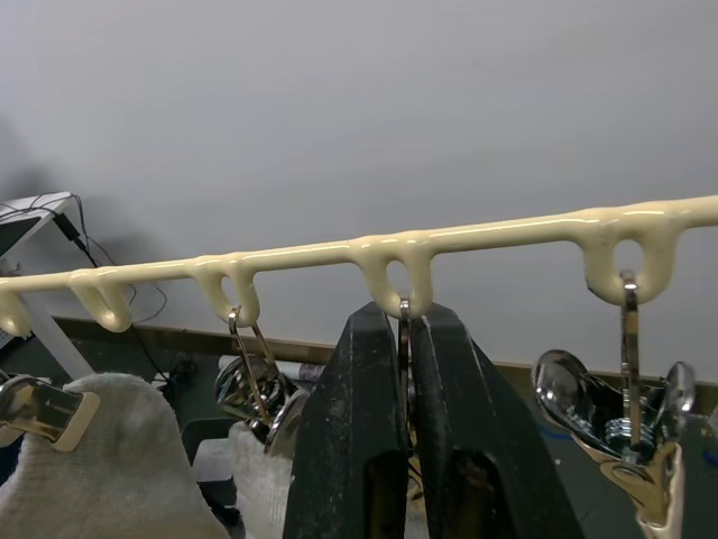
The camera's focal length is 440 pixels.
Q: Depth estimate for the point at (x=55, y=426), please. In inches, please. Answer in JSON.
A: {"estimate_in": 5.2}
Q: dist the point at (x=376, y=254) to the point at (x=55, y=394)? In inches, please. Answer in JSON.
A: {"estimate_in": 4.5}
Q: For this image, is the camera closer to the point at (x=366, y=243) or not, when compared with the point at (x=86, y=521)? Answer in JSON.
A: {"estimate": true}
Q: What depth does the camera see the point at (x=637, y=295) at? In inches, please. Answer in JSON.
A: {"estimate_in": 3.4}
